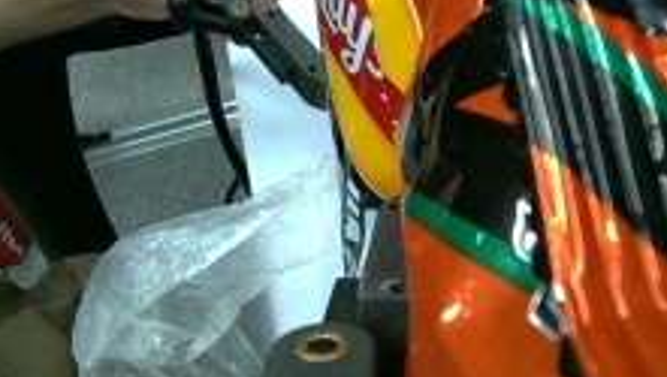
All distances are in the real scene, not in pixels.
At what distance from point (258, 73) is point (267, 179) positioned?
0.095 meters

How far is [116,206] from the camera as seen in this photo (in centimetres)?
135.5

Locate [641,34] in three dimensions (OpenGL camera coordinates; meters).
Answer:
(0.032, 0.016, -0.064)

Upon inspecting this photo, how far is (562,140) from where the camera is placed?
0.062 metres

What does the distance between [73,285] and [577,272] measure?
0.498m

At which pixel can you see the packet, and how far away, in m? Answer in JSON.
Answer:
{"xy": [644, 224], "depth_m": 0.058}

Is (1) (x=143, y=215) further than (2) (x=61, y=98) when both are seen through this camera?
Yes

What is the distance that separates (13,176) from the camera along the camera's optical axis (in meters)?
0.561

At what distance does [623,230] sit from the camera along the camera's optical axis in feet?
0.192

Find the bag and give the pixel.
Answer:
(176,315)

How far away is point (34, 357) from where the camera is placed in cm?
39.8

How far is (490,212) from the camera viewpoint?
0.065m

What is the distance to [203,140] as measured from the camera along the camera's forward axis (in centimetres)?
141.1

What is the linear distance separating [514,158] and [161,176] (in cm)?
136.1

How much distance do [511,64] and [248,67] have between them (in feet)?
1.332

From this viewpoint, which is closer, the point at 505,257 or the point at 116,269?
the point at 505,257

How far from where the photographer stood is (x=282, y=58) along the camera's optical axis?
9.92 inches

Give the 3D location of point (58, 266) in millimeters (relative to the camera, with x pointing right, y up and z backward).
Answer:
(-206, -60, -539)
